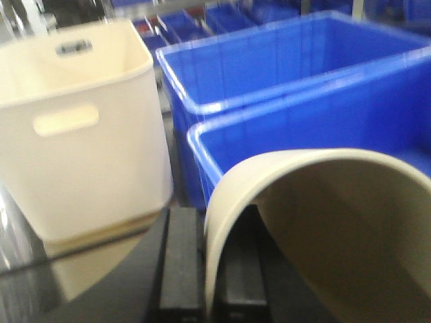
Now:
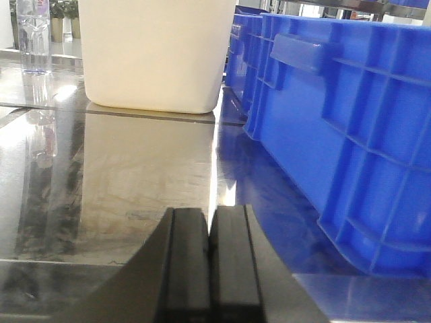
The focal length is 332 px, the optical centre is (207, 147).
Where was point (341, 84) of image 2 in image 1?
hidden
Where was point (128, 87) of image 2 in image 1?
[79, 217]
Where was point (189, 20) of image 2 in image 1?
[115, 143]
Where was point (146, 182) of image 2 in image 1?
out of view
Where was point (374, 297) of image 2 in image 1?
out of view
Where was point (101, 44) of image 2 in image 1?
[33, 195]
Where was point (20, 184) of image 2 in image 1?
out of view
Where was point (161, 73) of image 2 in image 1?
[107, 195]
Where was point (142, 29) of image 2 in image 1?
[70, 169]
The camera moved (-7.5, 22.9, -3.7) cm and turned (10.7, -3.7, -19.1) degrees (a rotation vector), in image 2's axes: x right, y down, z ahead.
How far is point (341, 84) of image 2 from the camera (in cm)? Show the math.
Same point in image 1: hidden, so can't triangulate
Depth by eye ≈ 26.8 cm
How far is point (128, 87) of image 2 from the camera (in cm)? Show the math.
Same point in image 1: (79, 217)
Lens distortion: small
With the camera's turn undone = (79, 217) rotated by (-10.7, 3.7, 19.1) degrees = (71, 237)
Shift in y = 237 − 87 = 150 px
Pixels from centre = 237 − 147 = 90 px
Depth = (focal length × move down − pixels from centre × move ahead) ÷ shift = (332 × 22.9 − 90 × (-3.7)) ÷ 150 = (7602.8 − (-333)) ÷ 150 = 7935.8 ÷ 150 = 52.9 cm
